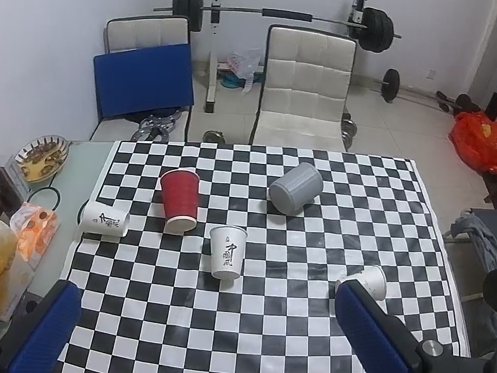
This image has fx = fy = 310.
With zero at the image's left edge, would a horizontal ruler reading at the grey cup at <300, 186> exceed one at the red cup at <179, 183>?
Yes.
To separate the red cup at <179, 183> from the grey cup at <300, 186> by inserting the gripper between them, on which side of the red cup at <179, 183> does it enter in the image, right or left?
Right.
